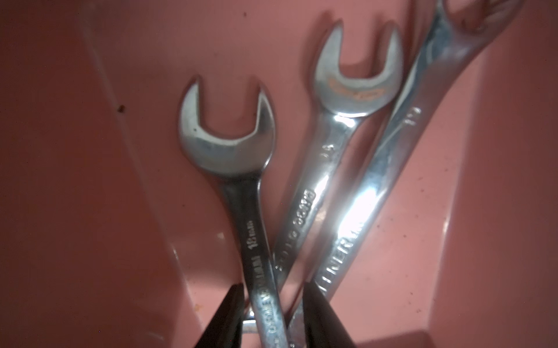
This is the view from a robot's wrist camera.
camera to the wrench at column 230, row 144 distance pls
Tell me briefly.
Estimated at 7.2 cm.

What's the distance from my viewpoint to the surface at column 148, row 92? Tell me briefly.
Looks like 7.1 cm.

I need the actual distance from the wrench at column 230, row 144 to the surface at column 148, row 92, not the on-screen one. Tell me briefly.
3.4 cm or so.

Is the surface at column 117, row 37 more distant from the camera than 5 cm? Answer yes or no.
Yes.

